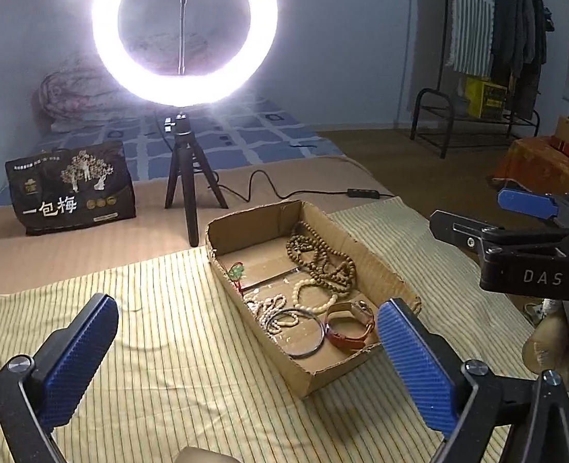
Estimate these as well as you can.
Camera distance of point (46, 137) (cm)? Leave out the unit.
94

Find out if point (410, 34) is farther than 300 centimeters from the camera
No.

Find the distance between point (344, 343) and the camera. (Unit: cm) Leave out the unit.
34

